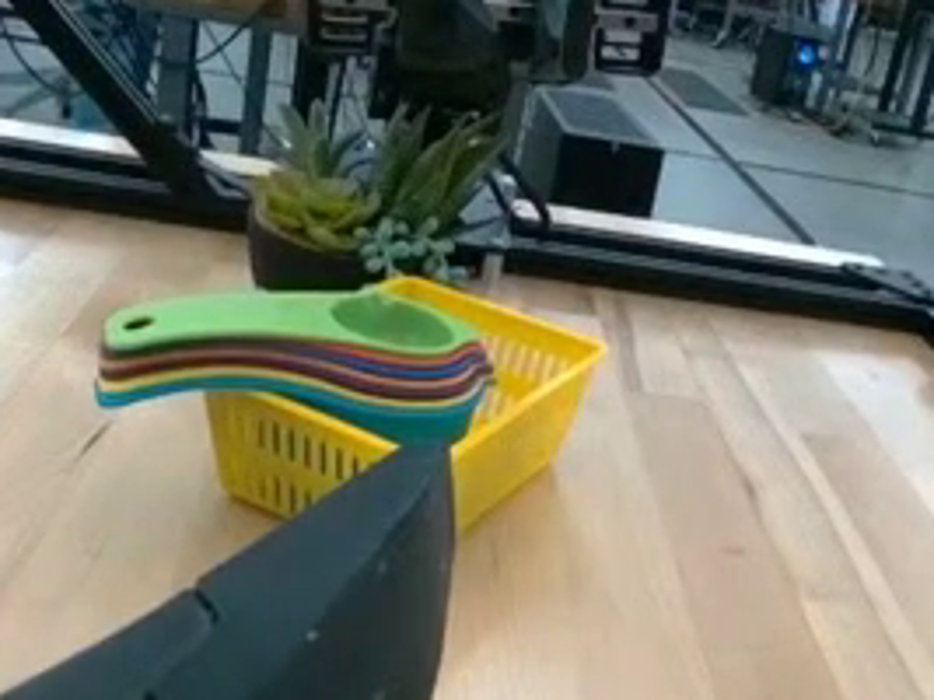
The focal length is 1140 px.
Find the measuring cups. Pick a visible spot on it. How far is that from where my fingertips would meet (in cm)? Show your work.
Where the fingertips would meet: pixel (710, 508), depth ≈ 10.9 cm
Measuring cups: pixel (299, 351), depth ≈ 40.5 cm
Forward = object depth - fingertip depth = 40.5 - 10.9 = 29.6 cm
Right of the fingertips ≈ -11.8 cm
Down from the fingertips ≈ -0.5 cm
Total distance = √(forward² + right² + down²) = √(29.6² + (-11.8)² + (-0.5)²) = 31.9 cm
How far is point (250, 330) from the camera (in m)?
0.40
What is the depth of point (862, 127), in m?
5.42
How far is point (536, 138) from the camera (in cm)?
236.7
